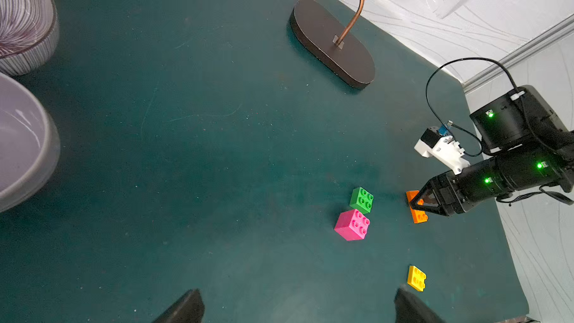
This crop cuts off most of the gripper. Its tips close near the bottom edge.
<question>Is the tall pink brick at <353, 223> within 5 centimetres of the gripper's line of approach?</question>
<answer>nope</answer>
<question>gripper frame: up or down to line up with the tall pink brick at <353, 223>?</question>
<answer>Move the gripper down.</answer>
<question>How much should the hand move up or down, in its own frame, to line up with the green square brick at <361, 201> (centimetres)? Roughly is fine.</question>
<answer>Move the gripper 10 centimetres down.</answer>
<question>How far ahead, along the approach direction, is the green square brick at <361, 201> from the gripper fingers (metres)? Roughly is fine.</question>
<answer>0.24 metres more.</answer>
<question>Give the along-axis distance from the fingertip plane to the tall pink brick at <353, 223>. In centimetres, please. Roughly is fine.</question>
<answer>Around 19 centimetres forward.</answer>
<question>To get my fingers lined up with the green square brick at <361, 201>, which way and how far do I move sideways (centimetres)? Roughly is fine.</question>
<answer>Around 10 centimetres to the right.</answer>
